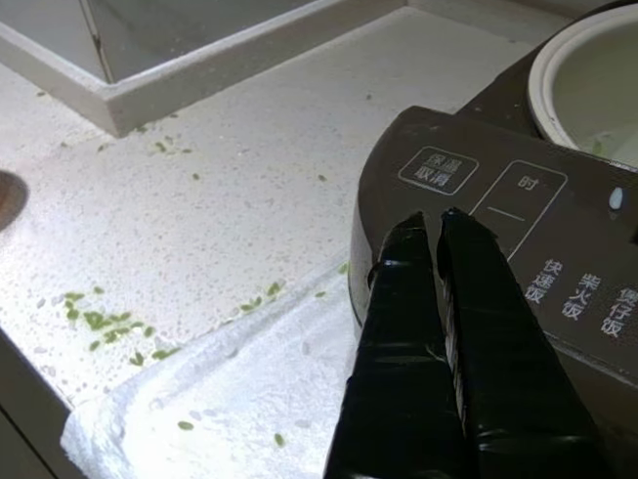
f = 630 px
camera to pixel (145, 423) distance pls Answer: 36.2 centimeters.
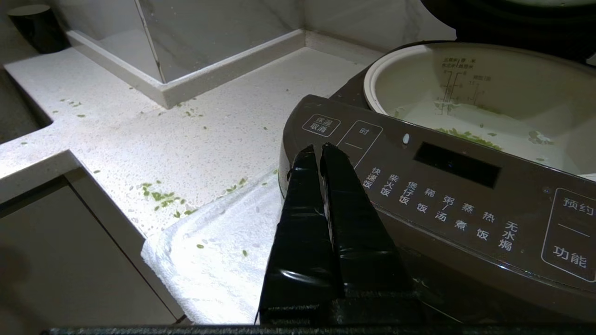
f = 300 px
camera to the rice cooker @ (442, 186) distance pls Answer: 15.6 centimeters.
